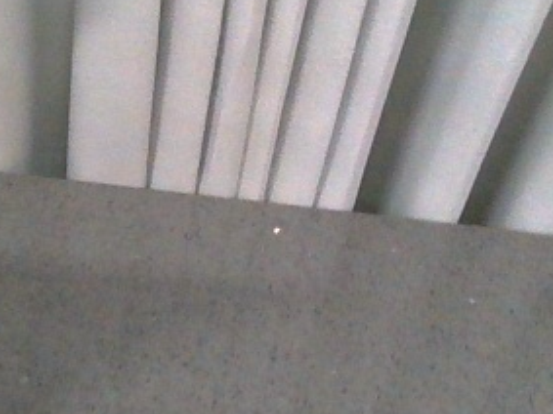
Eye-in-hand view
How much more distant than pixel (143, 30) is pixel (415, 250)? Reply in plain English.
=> Roughly 8.7 centimetres.
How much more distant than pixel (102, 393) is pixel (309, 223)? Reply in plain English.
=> Roughly 15.9 centimetres.
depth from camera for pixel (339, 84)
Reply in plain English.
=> The depth is 51.5 centimetres.
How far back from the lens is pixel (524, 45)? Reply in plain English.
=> About 51.1 centimetres from the camera.
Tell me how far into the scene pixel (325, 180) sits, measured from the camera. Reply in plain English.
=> Roughly 57.6 centimetres.
